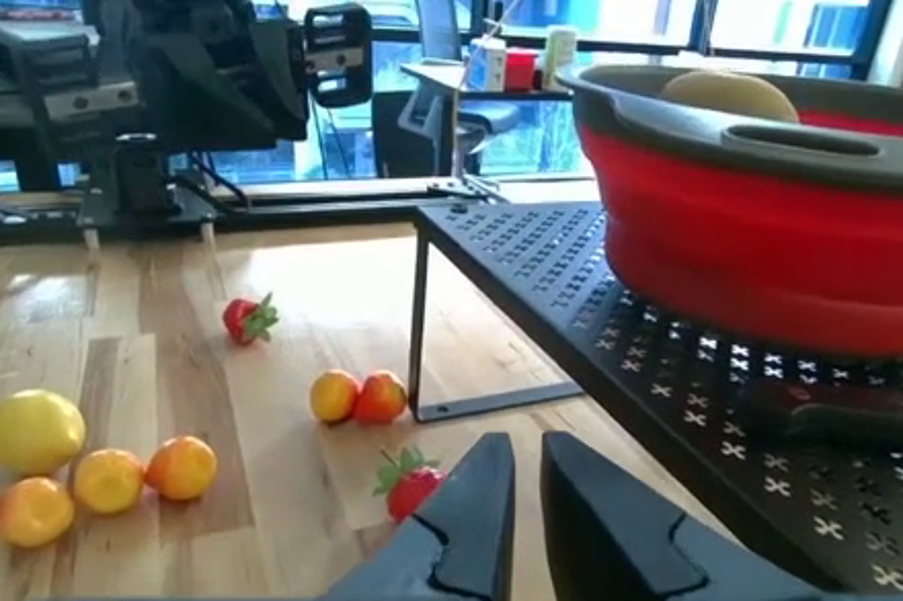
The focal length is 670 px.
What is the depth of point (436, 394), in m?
0.448
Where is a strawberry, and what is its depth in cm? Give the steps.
Position in the image: (247, 316)
Edges: (225, 325), (278, 316)
Size in pixels = sqrt((278 - 225)**2 + (325 - 316)**2) = 54 px
True size ~ 3.9 cm
Depth = focal length * true size / size in pixels = 670 * 3.9 / 54 = 48.4 cm
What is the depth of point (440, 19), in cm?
323.0
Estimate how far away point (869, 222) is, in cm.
17.3
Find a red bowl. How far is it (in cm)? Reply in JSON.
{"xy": [850, 265], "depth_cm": 18.8}
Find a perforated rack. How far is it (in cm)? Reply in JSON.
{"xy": [895, 522], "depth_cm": 15.5}
